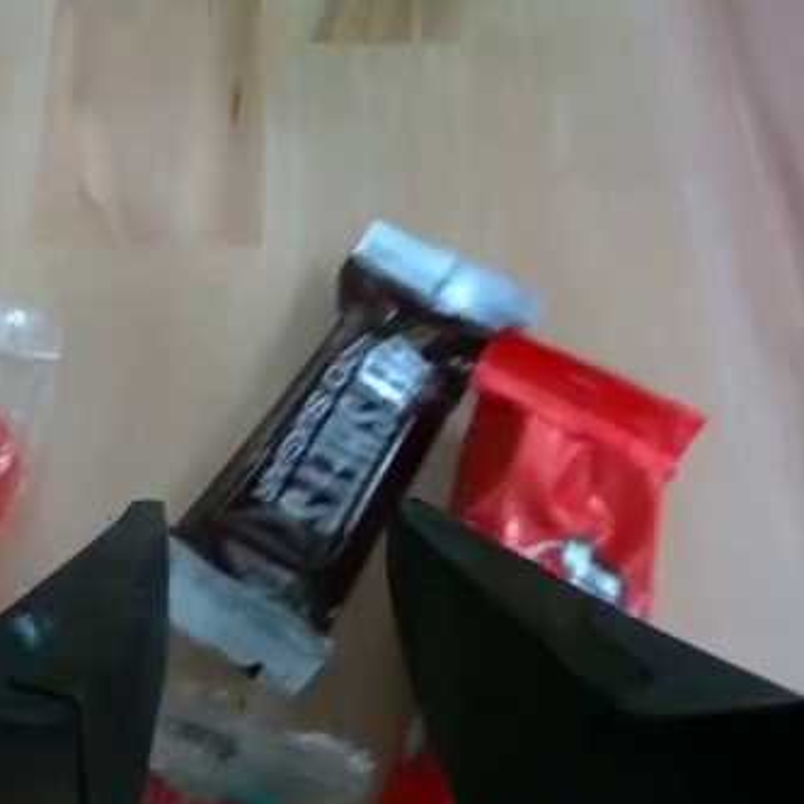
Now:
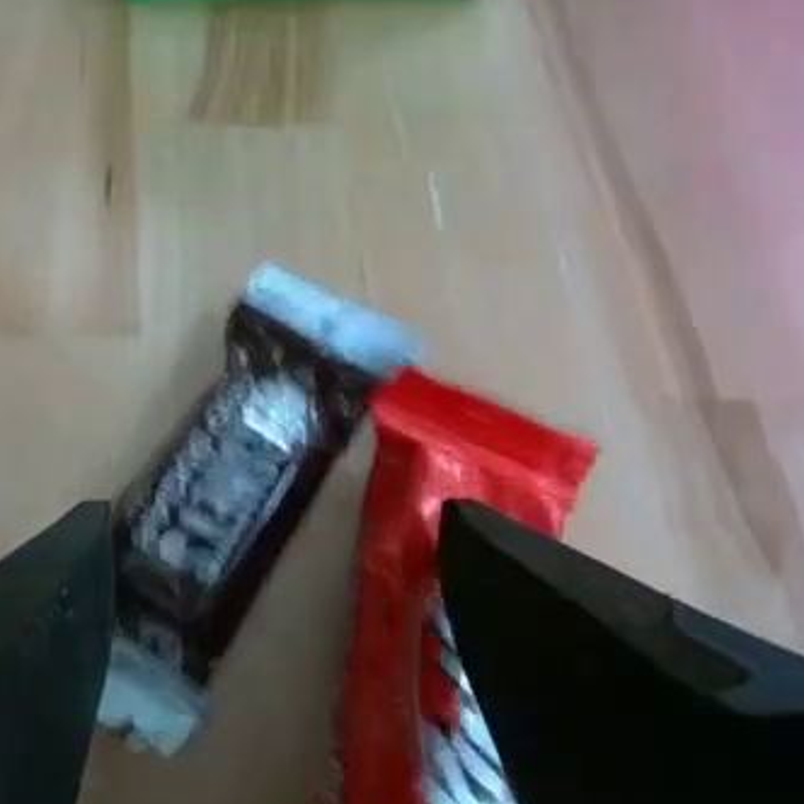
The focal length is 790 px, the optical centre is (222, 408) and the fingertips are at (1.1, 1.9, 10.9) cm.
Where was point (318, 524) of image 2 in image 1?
[430, 477]
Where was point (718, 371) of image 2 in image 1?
out of view
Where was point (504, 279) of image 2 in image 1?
[627, 213]
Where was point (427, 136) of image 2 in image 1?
[553, 57]
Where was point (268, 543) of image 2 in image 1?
[387, 494]
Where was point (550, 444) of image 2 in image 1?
[655, 412]
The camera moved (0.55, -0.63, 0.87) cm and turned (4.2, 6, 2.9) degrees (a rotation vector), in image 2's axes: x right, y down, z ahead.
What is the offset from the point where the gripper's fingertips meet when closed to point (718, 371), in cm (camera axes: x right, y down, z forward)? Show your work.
Match in image 1: out of view, so can't triangulate
Depth by eye ≈ 14.4 cm
Right of the camera = (x − centre x) × depth / focal length = (718 − 222) × 14.4 / 790 = 9.0 cm
Down from the camera = (y − centre y) × depth / focal length = (371 − 408) × 14.4 / 790 = -0.7 cm
From the fingertips = (right, down, depth) − fingertips = (9.0, -0.7, 14.4) − (1.1, 1.9, 10.9) = (7.9, -2.6, 3.5) cm
Would closing now pinch that exact spot? no
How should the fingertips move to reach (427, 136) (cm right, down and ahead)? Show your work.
Match in image 1: (553, 57)
Lens distortion: small, but the point shifts too little to triangulate reliably
Depth by eye ≈ 16.2 cm
Right of the camera = (x − centre x) × depth / focal length = (427 − 222) × 16.2 / 790 = 4.2 cm
Down from the camera = (y − centre y) × depth / focal length = (136 − 408) × 16.2 / 790 = -5.6 cm
From the fingertips = (right, down, depth) − fingertips = (4.2, -5.6, 16.2) − (1.1, 1.9, 10.9) = (3.1, -7.5, 5.3) cm
Would closing now pinch that exact spot? no
